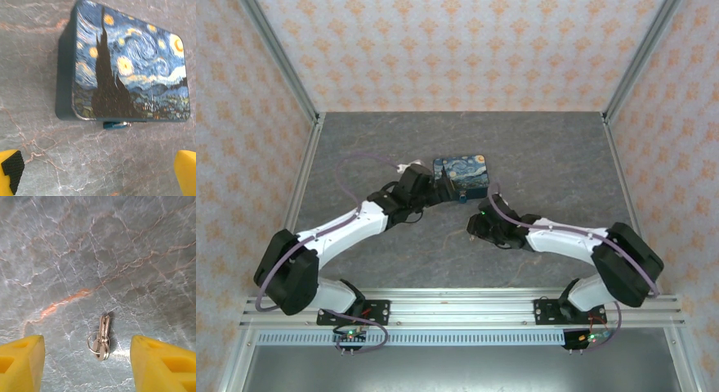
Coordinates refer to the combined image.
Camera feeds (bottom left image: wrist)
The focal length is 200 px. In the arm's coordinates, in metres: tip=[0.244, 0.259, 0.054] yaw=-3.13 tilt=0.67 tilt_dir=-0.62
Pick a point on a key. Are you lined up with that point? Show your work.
Key: at (100, 338)
Spot straight below the gripper: (120, 320)
Error right in the picture ≈ -0.014 m
Error up in the picture ≈ -0.015 m
Picture right, in the arm's axes = (cos(yaw), sin(yaw)) = (cos(-3.13), sin(-3.13)) = (-1.000, -0.012)
Picture up, in the arm's axes = (-sin(yaw), cos(yaw)) = (0.012, -1.000)
Move = error right * picture right + error up * picture up = -0.014 * (-1.000, -0.012) + (-0.015) * (0.012, -1.000) = (0.014, 0.015) m
New position = tip + move = (0.244, 0.259) + (0.014, 0.015) = (0.258, 0.274) m
Distance to move = sqrt(0.014^2 + 0.015^2) = 0.021 m
Lined up (within 0.02 m)? 0.021 >= 0.02, so no
